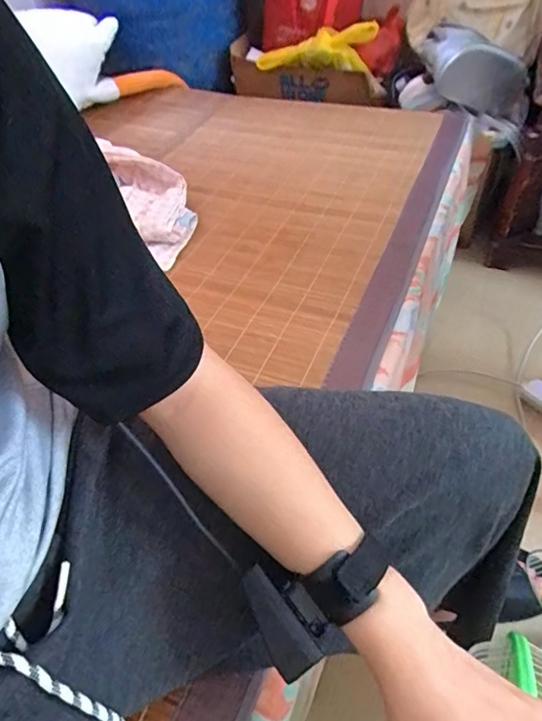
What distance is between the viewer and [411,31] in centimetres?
116.7

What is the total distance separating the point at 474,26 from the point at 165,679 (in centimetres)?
132.1

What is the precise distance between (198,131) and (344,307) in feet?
2.152

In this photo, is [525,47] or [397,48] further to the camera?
[397,48]

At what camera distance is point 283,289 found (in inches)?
29.42

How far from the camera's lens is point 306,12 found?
3.859ft

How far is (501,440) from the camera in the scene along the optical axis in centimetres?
38.8

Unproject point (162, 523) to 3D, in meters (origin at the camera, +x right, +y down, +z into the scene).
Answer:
(-0.081, 0.123, 0.384)

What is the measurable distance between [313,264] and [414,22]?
0.755m

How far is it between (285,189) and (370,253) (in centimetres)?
24.4

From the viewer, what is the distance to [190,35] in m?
1.260

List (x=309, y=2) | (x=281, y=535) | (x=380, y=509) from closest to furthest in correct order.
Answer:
(x=281, y=535)
(x=380, y=509)
(x=309, y=2)

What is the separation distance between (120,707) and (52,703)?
0.048m

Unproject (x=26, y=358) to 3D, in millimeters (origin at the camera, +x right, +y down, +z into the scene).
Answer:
(-151, -1, 316)

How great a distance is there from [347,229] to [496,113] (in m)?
0.617

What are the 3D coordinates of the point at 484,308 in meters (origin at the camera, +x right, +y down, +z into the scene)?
(0.508, -0.122, 1.210)

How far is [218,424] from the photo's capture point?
1.129 feet

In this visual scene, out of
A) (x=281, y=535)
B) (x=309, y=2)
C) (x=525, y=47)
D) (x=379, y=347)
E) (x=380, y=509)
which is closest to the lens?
(x=281, y=535)

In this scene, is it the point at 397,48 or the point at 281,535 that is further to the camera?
the point at 397,48

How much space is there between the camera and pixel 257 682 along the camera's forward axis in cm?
40.7

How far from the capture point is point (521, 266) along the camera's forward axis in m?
1.289

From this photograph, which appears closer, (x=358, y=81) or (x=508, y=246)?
(x=358, y=81)

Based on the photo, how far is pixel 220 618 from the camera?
375mm
